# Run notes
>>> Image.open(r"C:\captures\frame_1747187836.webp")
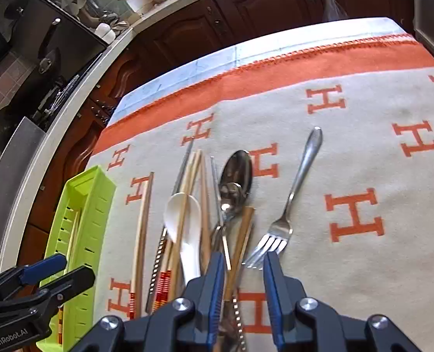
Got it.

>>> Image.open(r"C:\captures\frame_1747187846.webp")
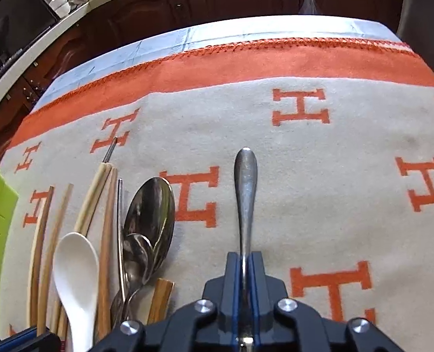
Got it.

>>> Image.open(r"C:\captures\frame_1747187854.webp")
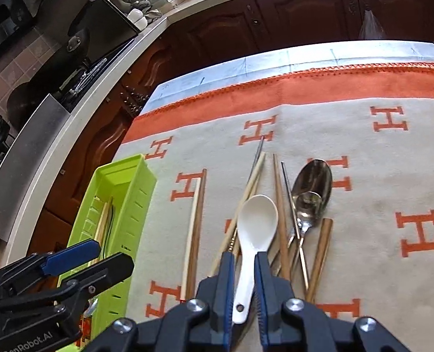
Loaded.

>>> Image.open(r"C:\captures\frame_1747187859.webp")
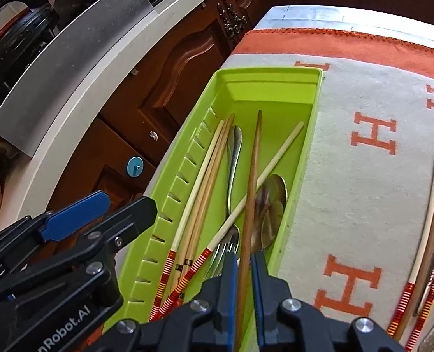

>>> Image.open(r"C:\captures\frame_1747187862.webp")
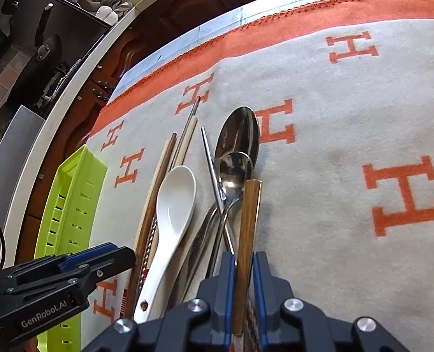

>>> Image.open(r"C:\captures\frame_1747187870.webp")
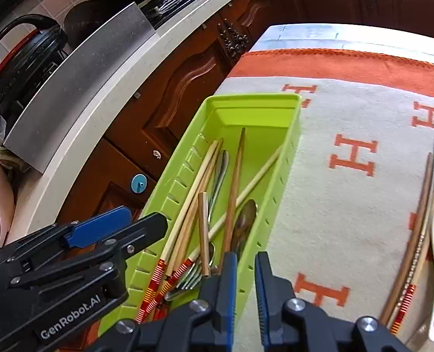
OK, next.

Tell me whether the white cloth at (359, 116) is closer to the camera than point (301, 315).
Nope
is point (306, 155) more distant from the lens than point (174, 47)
Nope
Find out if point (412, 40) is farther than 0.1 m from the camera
Yep
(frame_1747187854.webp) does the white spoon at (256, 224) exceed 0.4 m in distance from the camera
Nope
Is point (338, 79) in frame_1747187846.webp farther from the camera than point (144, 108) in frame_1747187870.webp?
Nope
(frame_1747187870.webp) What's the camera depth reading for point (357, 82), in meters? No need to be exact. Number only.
0.25
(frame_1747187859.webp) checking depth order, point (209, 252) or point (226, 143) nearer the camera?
point (209, 252)
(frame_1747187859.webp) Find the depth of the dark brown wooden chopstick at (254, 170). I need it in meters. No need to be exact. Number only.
0.21
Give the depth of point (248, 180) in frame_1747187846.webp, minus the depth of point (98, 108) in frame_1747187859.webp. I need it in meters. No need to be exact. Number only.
-0.15
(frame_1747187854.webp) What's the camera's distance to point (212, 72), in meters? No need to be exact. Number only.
0.48
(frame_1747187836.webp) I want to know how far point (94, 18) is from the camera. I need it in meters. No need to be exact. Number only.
0.86
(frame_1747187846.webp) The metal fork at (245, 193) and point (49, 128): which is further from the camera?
point (49, 128)
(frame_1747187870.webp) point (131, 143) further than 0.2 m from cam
Yep
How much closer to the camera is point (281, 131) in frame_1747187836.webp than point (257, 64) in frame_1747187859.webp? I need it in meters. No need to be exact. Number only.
0.05
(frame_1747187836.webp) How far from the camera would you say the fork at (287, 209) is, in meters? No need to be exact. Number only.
0.20
